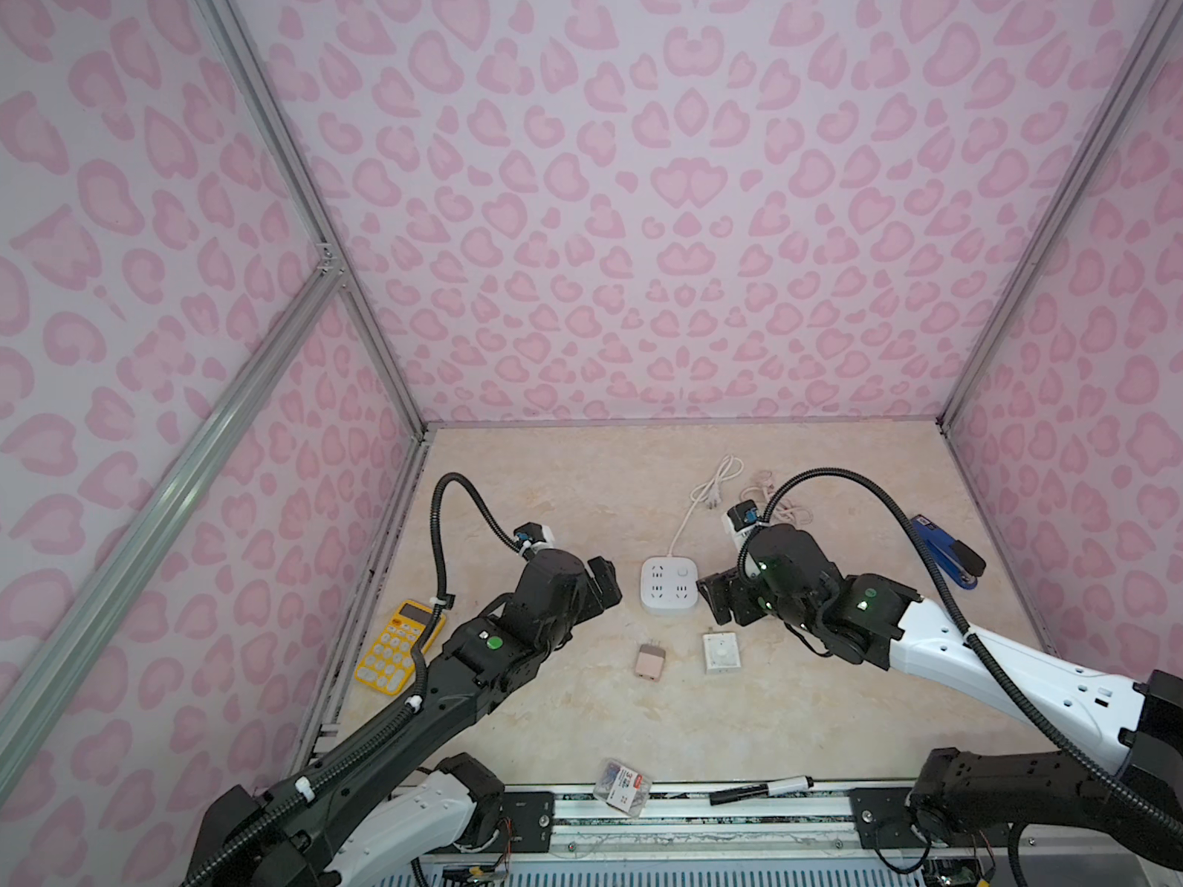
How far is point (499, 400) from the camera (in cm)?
122.1
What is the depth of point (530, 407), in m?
1.241
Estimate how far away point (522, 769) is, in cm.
79.9
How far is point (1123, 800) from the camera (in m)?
0.381
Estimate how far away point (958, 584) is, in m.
0.977
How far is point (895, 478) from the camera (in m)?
1.143
